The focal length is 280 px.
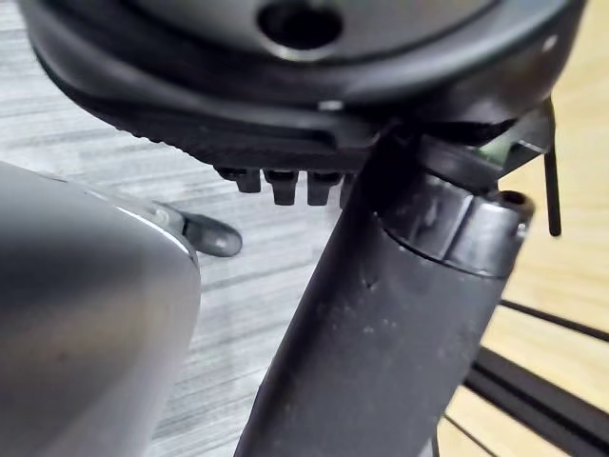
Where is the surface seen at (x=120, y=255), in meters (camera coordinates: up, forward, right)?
(-0.006, 0.141, -0.097)

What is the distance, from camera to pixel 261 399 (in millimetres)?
74

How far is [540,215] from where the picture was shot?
0.431 metres

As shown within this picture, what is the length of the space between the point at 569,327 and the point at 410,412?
52.5 centimetres

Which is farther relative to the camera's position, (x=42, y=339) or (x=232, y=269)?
(x=232, y=269)

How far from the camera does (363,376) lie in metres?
0.058

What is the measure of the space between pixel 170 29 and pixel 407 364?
0.067 metres

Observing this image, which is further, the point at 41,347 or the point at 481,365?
the point at 481,365

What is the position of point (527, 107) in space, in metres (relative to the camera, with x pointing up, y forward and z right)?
(0.025, 0.053, 0.039)

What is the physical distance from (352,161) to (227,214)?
21.80 inches

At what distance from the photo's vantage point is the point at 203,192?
573 mm

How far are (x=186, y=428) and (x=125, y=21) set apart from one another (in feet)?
2.567

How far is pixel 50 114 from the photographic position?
0.504m

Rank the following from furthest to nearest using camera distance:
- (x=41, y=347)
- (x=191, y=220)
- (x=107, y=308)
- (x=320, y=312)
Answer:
1. (x=191, y=220)
2. (x=107, y=308)
3. (x=41, y=347)
4. (x=320, y=312)

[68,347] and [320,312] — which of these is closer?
[320,312]

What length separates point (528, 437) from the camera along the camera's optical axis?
20.97 inches

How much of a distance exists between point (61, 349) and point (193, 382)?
0.626 m

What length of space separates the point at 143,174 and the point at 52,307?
0.544m

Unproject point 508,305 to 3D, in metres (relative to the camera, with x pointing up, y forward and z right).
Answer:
(-0.114, 0.532, 0.352)

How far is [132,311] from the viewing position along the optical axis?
128 millimetres

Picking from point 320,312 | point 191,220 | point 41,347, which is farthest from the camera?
point 191,220

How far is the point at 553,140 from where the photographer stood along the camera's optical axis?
0.073 metres

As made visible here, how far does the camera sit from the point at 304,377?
62 millimetres
